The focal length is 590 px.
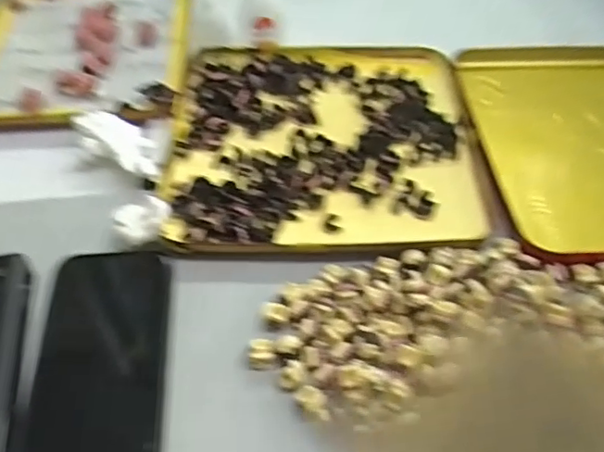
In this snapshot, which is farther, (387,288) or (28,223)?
(28,223)

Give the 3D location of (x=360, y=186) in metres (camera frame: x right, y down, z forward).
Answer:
(0.045, -0.030, 0.450)

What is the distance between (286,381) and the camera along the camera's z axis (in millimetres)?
345

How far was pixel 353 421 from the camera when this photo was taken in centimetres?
32.6

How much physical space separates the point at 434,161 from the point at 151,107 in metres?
0.244

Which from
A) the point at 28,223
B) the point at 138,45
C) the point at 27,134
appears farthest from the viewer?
the point at 138,45

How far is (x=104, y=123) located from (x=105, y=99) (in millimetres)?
61

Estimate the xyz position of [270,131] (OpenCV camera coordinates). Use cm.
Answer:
(-2.6, -8.0, 49.8)

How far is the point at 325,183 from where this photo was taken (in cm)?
45.6

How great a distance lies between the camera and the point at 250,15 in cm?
54.6

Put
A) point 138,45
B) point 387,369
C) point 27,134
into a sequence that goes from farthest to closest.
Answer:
1. point 138,45
2. point 27,134
3. point 387,369

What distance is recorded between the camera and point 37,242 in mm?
456

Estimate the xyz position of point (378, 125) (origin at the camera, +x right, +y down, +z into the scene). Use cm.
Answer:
(6.4, -8.4, 49.2)

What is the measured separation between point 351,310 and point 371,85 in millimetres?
246

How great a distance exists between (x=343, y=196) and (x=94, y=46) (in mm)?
314

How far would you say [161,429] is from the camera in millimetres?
332

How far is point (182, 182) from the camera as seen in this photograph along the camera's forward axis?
1.481 feet

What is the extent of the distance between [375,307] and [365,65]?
0.274 meters

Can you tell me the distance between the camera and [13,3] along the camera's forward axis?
2.091 feet

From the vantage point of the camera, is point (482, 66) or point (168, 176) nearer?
point (168, 176)

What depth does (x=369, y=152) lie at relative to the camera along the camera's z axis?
480mm

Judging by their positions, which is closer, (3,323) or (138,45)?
(3,323)

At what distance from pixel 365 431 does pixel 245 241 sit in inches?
5.90
